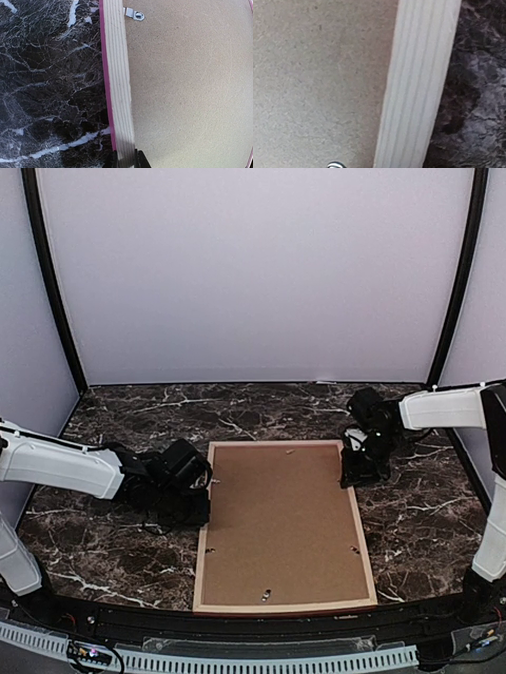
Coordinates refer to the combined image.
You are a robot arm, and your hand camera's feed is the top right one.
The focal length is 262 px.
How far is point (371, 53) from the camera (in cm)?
8.2
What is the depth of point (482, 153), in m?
0.088
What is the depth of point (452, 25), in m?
0.069
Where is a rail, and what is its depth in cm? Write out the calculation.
Position in the image: (424, 44)
Edges: (388, 70), (445, 79)
Span in pixels = sqrt((445 - 388)^2 + (79 - 70)^2) = 58 px
Physical span: about 1.6 cm
Depth = focal length * physical span / span in pixels = 262 * 1.6 / 58 = 7.2 cm
